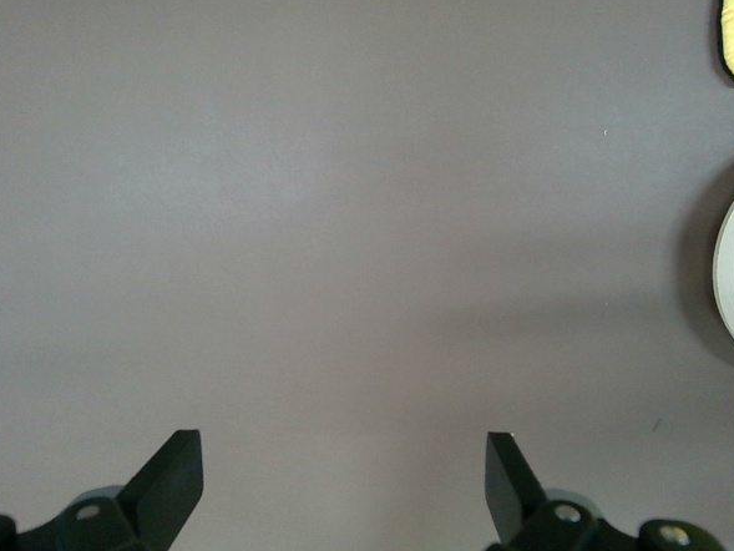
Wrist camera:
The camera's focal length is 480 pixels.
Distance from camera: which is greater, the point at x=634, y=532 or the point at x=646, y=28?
The point at x=634, y=532.
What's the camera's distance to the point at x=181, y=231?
60.3 cm.
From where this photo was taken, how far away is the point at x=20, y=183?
60.3 cm.
